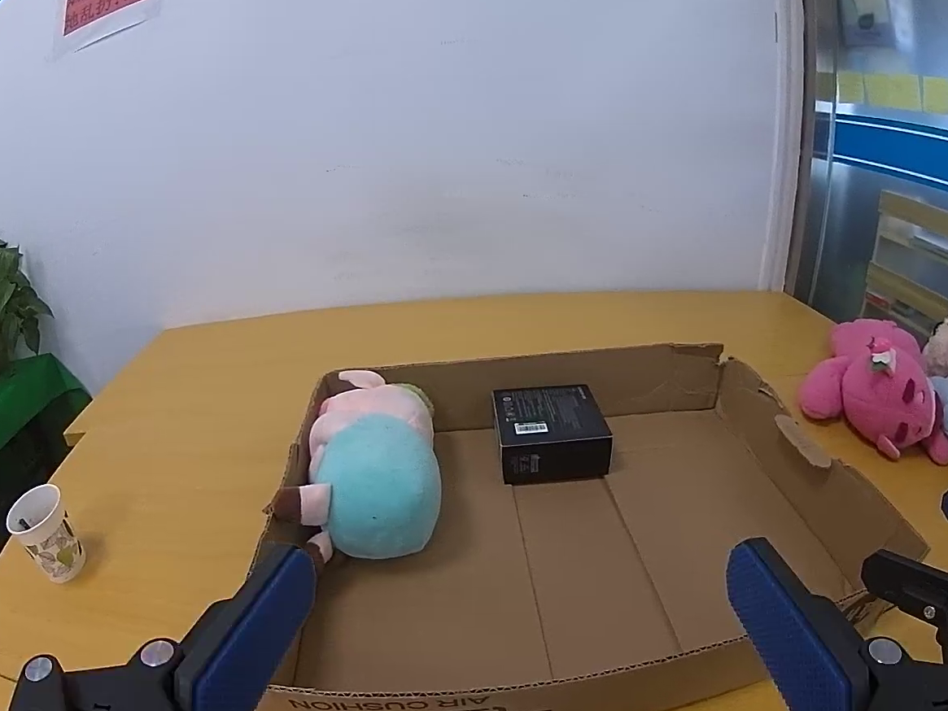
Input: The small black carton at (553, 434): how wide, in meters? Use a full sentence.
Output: The true width of the small black carton at (553, 434) is 0.100 meters.
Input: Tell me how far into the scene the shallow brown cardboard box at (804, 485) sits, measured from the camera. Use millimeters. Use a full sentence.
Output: The camera is separated from the shallow brown cardboard box at (804, 485) by 397 millimeters.
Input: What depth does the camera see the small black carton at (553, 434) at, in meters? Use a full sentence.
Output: The camera is separated from the small black carton at (553, 434) by 0.438 meters.
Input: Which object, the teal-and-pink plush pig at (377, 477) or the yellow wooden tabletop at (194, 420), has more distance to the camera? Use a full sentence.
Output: Looking at the teal-and-pink plush pig at (377, 477) and the yellow wooden tabletop at (194, 420), the one further back is the yellow wooden tabletop.
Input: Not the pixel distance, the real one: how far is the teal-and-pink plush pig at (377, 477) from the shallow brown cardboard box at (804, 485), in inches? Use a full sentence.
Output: Measured point to point, the teal-and-pink plush pig at (377, 477) and the shallow brown cardboard box at (804, 485) are 14.2 inches apart.
